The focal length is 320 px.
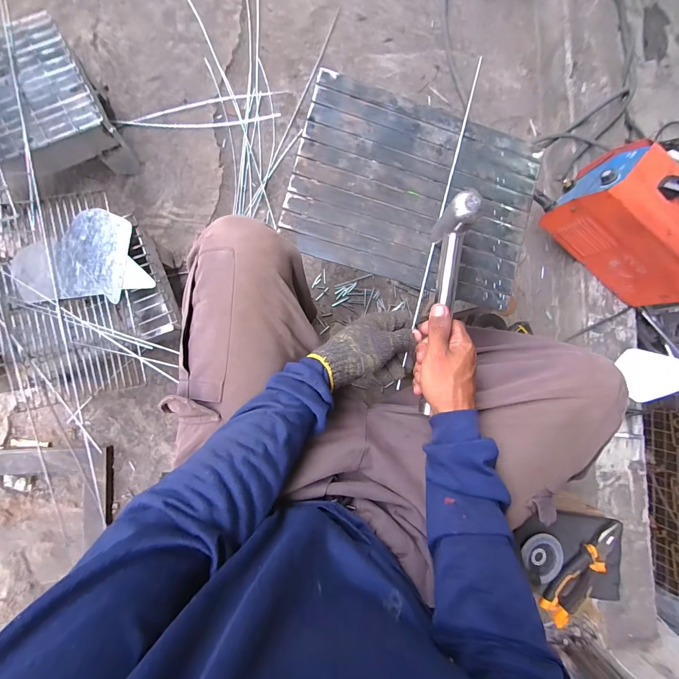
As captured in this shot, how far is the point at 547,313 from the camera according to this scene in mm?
895

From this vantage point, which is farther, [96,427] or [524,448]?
[96,427]

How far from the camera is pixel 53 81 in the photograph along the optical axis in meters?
0.628

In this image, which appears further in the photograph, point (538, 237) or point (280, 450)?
point (538, 237)

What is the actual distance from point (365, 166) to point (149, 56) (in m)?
0.765

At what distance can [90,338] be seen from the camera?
603 millimetres

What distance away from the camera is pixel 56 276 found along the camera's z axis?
0.597 meters

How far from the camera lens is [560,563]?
555 millimetres

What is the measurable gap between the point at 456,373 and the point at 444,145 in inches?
13.12

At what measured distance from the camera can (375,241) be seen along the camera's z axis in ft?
1.476

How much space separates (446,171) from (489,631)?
52.8cm

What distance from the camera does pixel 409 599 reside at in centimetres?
33.4

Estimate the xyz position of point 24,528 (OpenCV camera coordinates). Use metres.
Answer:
(-0.718, 0.430, 0.738)

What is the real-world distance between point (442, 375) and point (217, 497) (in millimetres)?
252

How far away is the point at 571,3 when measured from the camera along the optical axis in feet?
2.583

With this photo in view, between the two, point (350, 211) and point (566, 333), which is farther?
point (566, 333)

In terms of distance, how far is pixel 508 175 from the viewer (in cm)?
47.2

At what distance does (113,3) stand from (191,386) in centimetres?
104.8

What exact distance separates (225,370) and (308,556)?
19.1 cm

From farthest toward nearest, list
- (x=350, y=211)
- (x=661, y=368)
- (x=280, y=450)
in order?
(x=661, y=368) > (x=350, y=211) > (x=280, y=450)

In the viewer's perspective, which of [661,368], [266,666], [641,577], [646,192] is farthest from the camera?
[641,577]

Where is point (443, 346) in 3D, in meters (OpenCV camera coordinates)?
(0.119, 0.008, 0.370)

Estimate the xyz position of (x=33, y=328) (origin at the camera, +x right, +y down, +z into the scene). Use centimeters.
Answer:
(-56.0, -2.0, 59.4)
